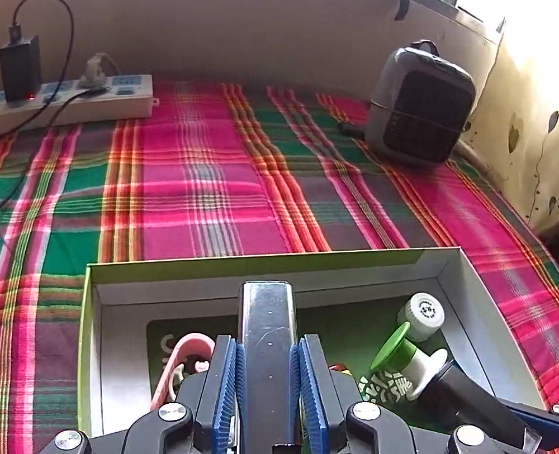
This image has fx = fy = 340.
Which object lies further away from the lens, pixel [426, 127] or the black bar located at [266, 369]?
pixel [426, 127]

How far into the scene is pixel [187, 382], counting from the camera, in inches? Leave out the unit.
3.5

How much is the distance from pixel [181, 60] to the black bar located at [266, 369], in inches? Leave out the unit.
17.8

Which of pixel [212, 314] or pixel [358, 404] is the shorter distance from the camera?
pixel [358, 404]

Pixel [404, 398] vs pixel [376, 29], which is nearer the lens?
pixel [404, 398]

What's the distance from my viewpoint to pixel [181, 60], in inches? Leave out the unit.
17.1

